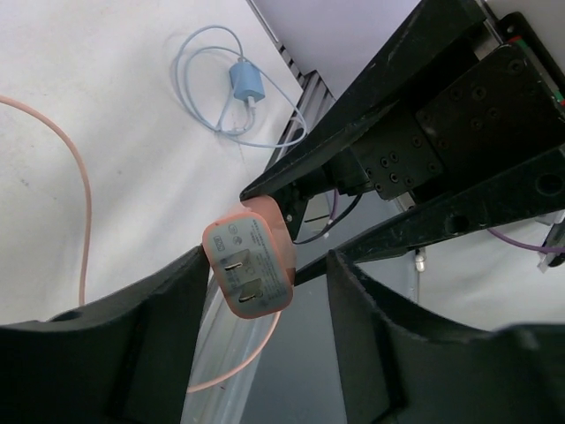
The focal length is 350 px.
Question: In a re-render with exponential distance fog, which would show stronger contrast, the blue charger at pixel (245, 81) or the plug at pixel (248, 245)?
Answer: the plug

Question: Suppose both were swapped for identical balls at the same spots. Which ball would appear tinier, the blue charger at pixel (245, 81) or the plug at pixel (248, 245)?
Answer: the blue charger

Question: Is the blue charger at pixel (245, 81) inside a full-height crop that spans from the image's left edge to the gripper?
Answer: yes

